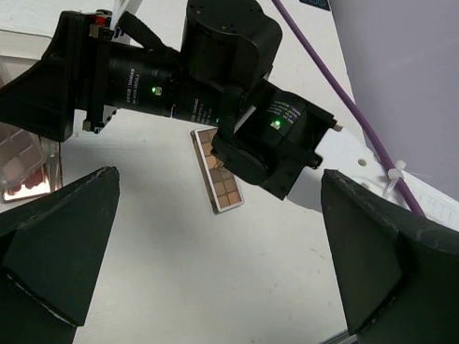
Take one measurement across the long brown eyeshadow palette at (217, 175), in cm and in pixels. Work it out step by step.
Real span ≈ 12.8 cm
Edges: (201, 130), (230, 209)
Span in pixels = √((230 - 201)² + (209 - 130)²) = 84 px
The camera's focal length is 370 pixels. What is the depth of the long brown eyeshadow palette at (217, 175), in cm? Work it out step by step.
Distance from the camera = focal length × real span / span in pixels = 370 × 12.8 / 84 = 56.4 cm
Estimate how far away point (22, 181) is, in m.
0.40
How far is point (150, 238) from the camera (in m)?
0.48
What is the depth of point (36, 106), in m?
0.28
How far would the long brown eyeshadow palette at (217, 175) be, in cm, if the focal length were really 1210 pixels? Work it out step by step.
Distance from the camera = focal length × real span / span in pixels = 1210 × 12.8 / 84 = 184.4 cm
